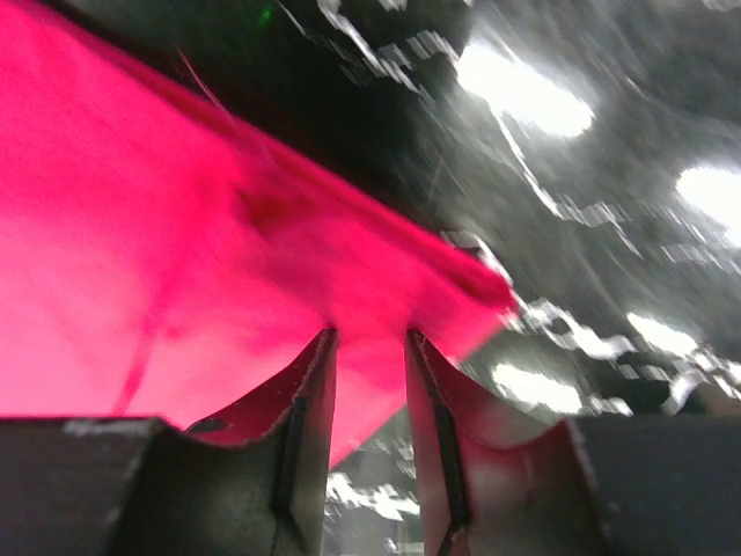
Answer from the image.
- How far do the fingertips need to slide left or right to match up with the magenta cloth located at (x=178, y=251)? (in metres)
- left: 0.057 m
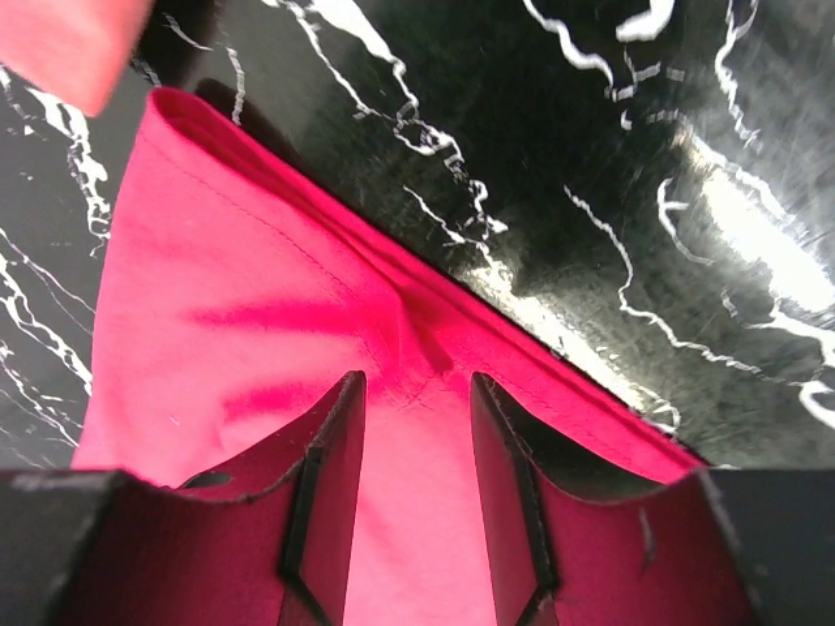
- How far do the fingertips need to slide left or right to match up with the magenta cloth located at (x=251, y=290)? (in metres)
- left: 0.062 m
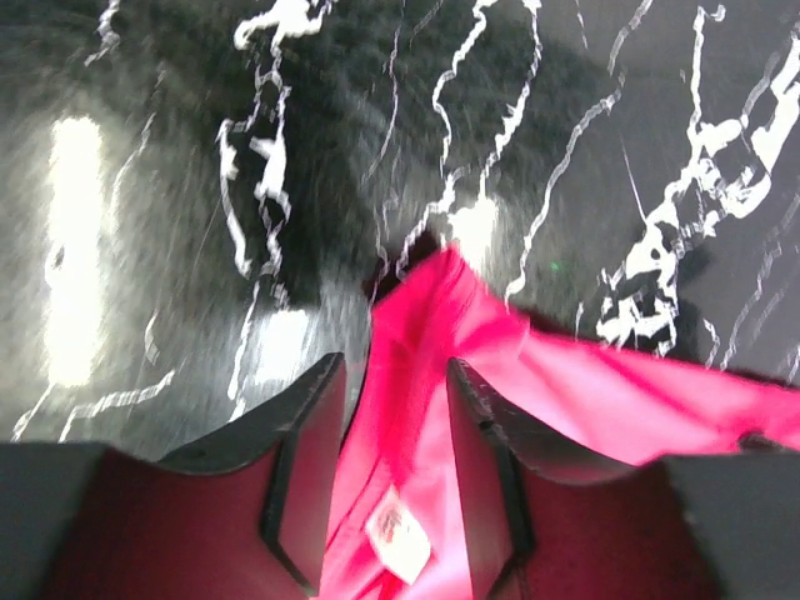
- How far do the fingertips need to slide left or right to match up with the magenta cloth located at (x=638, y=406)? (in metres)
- right: 0.117 m
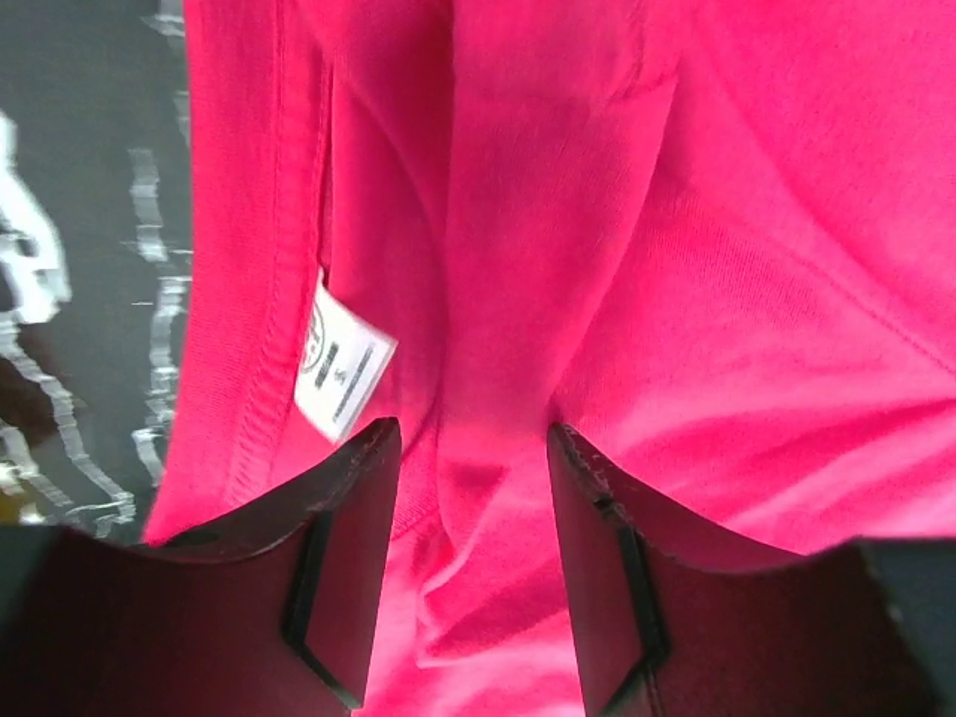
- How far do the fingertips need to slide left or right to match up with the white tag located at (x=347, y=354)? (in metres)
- left: 0.030 m
